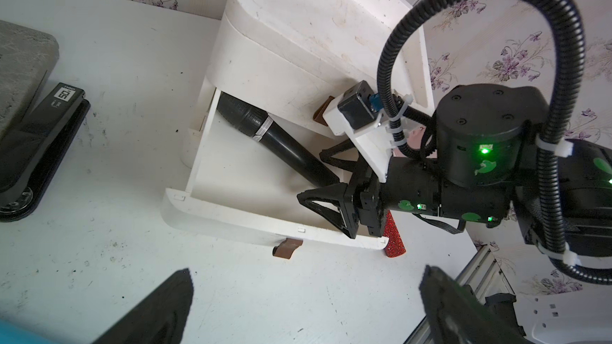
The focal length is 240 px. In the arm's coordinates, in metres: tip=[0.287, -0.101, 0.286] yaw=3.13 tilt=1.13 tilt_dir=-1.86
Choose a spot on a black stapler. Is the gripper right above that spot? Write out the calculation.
Black stapler: at (30, 156)
Going straight down, the gripper lands at: (195, 304)
Offset right in the picture ≈ -0.189 m
Offset up in the picture ≈ 0.110 m
Picture right, in the arm's axes = (cos(yaw), sin(yaw)) = (cos(3.13), sin(3.13)) = (-1.000, 0.012)
Picture up, in the arm's axes = (-sin(yaw), cos(yaw)) = (-0.012, -1.000)
Move = offset right × picture right + offset up × picture up = -0.189 × (-1.000, 0.012) + 0.110 × (-0.012, -1.000) = (0.188, -0.112) m
Target = tip + move = (0.287, -0.101) + (0.188, -0.112) = (0.475, -0.213) m
Length of the move = √(0.188² + (-0.112)²) = 0.219 m
Lined up (within 0.02 m)? 0.219 ≥ 0.02, so no
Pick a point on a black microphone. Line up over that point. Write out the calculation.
Black microphone: at (285, 143)
Going straight down, the gripper lands at: (195, 304)
Offset right in the picture ≈ 0.051 m
Offset up in the picture ≈ 0.169 m
Picture right, in the arm's axes = (cos(yaw), sin(yaw)) = (cos(3.13), sin(3.13)) = (-1.000, 0.012)
Picture up, in the arm's axes = (-sin(yaw), cos(yaw)) = (-0.012, -1.000)
Move = offset right × picture right + offset up × picture up = 0.051 × (-1.000, 0.012) + 0.169 × (-0.012, -1.000) = (-0.053, -0.168) m
Target = tip + move = (0.287, -0.101) + (-0.053, -0.168) = (0.234, -0.269) m
Length of the move = √((-0.053)² + (-0.168)²) = 0.176 m
Lined up already (within 0.02 m)? 0.176 ≥ 0.02, so no
